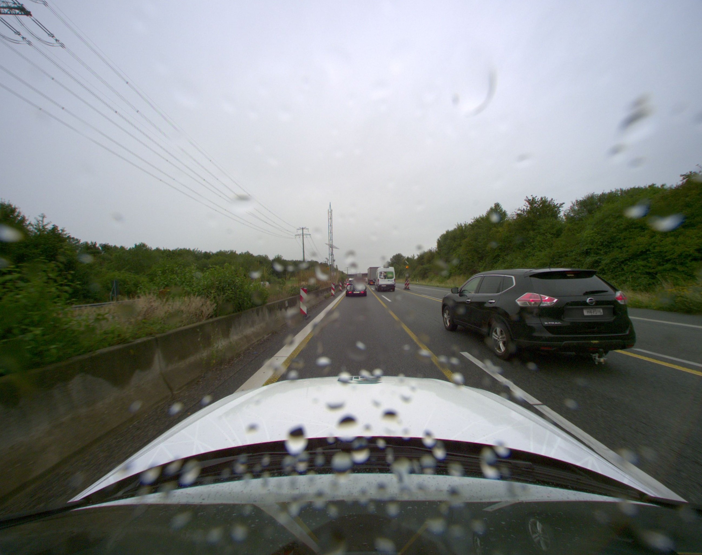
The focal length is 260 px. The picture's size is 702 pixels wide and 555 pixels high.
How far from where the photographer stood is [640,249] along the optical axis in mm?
15328

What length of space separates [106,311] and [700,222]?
78.7ft

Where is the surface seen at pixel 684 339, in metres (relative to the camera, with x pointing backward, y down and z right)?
(-5.88, 1.39, 7.63)

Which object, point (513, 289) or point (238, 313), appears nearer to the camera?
point (513, 289)

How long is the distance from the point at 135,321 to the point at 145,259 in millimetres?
58606

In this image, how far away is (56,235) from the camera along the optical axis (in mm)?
21272

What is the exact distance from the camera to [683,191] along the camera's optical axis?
607 inches

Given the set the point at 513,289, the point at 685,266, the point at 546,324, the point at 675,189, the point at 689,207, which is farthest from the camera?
the point at 675,189

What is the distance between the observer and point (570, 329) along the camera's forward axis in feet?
11.9

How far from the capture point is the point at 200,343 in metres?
4.42

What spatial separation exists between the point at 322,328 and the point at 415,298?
40.7ft

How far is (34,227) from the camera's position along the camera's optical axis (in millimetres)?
24793

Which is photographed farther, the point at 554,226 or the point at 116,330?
the point at 554,226

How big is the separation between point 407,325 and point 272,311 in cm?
425

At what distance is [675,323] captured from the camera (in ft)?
25.1

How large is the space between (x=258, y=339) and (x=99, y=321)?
3.46 m

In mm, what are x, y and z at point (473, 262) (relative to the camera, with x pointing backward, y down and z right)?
(-43448, -2460, 20446)

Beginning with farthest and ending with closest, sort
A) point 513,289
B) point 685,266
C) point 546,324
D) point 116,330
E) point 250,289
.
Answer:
point 685,266, point 250,289, point 513,289, point 546,324, point 116,330

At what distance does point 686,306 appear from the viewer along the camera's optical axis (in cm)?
962

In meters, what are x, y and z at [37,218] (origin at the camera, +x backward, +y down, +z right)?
(-24.83, -5.37, -28.86)

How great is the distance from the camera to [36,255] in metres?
19.8

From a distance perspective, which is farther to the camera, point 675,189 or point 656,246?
point 675,189

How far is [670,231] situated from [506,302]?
18.0 meters
